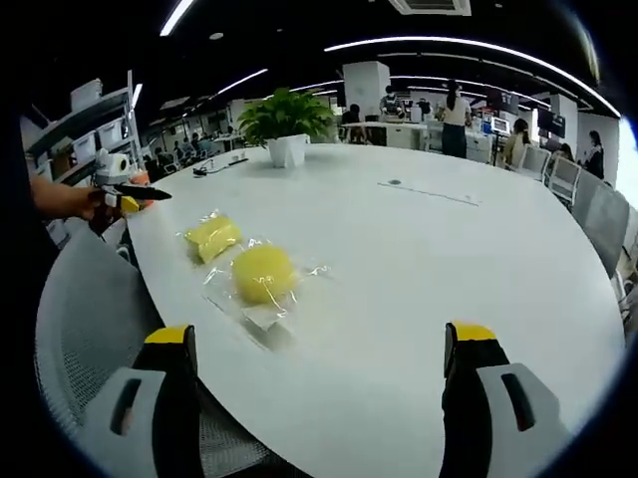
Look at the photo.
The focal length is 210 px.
Is the surface at x=212, y=174 more remote from the camera than the round block located at x=263, y=274? (Y/N)
Answer:
Y
The potted plant located at x=286, y=127 is less than 500 mm from camera, true? (Y/N)
Answer:
N
Give the depth of the surface at x=490, y=210 relative to the camera. No need to be exact.
Answer:
Roughly 381 mm.
Estimate the extra distance from the camera to the surface at x=415, y=142 compared with the surface at x=439, y=220. No need to be exact.
Answer:
Depth difference is 2357 mm.
What's the as-the-crow-flies distance from the surface at x=451, y=145 to the round block located at x=263, y=274? No need to be exact.
Answer:
Just about 2796 mm.
Could you estimate how far the surface at x=481, y=278 is from the camera? No need to be exact.
Answer:
It's about 228 mm away.
If I'm looking through this camera, how far away is the surface at x=451, y=145? No need to be exact.
Answer:
The depth is 2104 mm.
